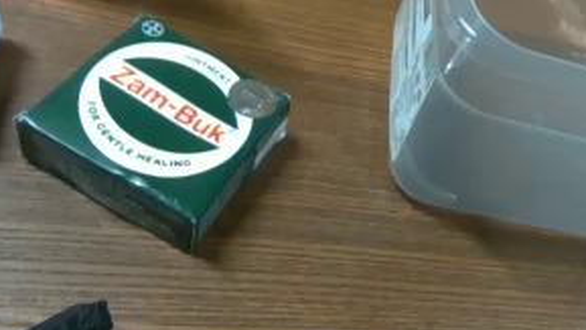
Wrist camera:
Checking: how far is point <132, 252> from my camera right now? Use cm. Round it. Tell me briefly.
23cm.
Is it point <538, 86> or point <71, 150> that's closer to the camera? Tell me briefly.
point <538, 86>
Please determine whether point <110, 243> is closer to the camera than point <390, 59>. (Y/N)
Y
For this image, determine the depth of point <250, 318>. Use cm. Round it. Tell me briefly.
Estimated at 23cm.
